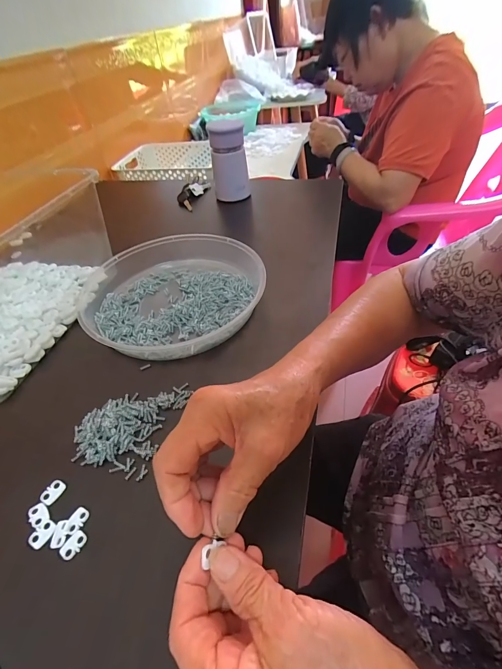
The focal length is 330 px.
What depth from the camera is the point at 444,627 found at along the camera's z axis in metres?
0.245

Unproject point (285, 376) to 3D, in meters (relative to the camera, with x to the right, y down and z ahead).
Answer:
(0.023, 0.027, 0.215)

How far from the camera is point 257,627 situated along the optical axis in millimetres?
157

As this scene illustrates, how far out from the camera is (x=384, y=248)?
957 millimetres

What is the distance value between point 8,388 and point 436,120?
0.951m

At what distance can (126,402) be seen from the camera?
0.332 m

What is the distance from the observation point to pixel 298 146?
127.1 centimetres

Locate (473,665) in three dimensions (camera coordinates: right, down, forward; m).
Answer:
(0.156, 0.231, 0.228)

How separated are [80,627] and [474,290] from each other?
1.188 ft

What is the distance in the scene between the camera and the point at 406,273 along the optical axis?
316 mm

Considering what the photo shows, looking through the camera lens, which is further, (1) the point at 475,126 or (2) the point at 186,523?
(1) the point at 475,126

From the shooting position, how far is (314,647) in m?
0.143

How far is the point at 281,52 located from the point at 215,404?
2.835m

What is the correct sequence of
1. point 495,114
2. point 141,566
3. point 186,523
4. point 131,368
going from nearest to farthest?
1. point 186,523
2. point 141,566
3. point 131,368
4. point 495,114

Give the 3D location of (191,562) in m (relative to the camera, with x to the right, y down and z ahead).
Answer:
(-0.033, 0.127, 0.182)

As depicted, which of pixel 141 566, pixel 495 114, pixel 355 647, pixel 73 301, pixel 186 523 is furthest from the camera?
pixel 495 114

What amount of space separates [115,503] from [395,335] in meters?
0.284

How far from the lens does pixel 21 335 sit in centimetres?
40.5

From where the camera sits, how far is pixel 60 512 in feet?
0.868

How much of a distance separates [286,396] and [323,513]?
0.422 meters

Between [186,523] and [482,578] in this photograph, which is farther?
[482,578]

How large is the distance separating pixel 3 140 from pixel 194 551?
801mm

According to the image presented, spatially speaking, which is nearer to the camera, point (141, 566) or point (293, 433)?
point (293, 433)
